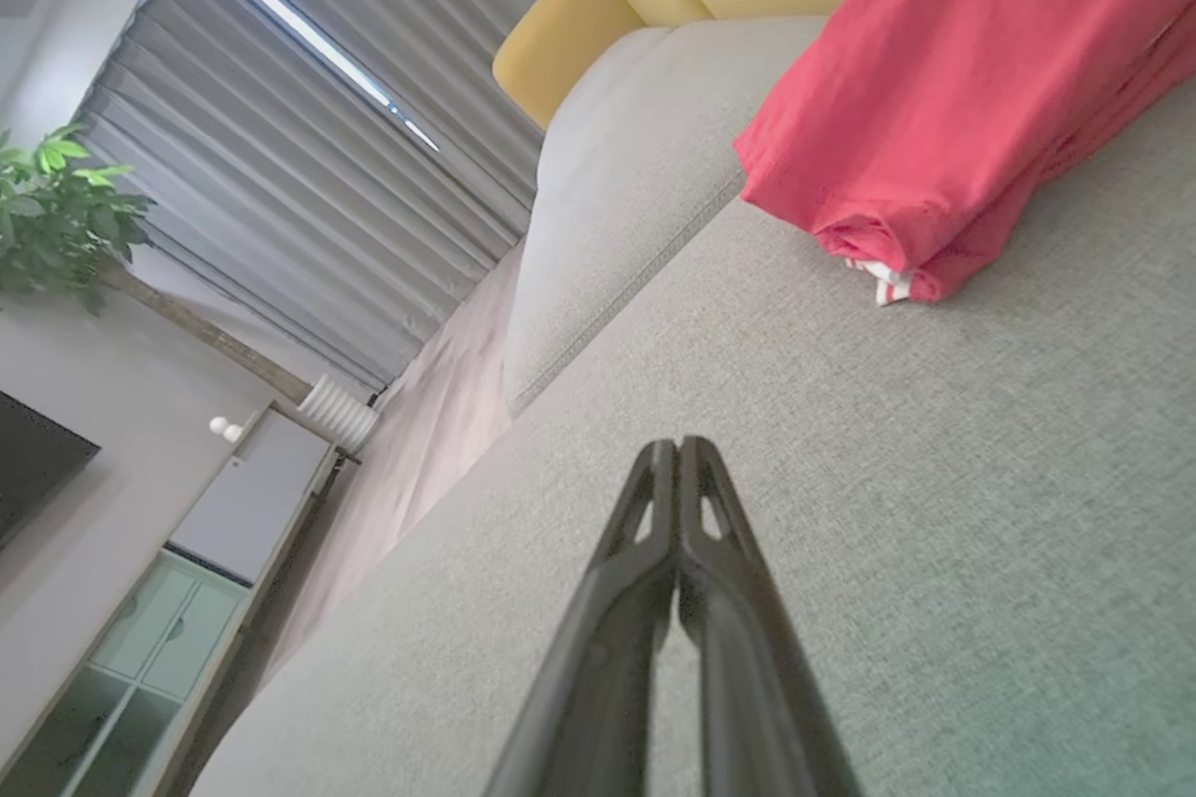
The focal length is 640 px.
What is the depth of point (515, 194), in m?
3.574
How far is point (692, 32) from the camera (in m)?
1.145
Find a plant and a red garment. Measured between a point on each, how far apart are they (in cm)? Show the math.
Plant: at (42, 211), depth: about 246.3 cm
Red garment: at (1011, 80), depth: about 19.6 cm
Offset across the image: about 270.6 cm
Depth offset = 246.3 - 19.6 = 226.7 cm
Distance = sqrt(offset across the image^2 + depth offset^2) = sqrt(270.6^2 + 226.7^2) = 353.0 cm
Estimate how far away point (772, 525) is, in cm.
20.2
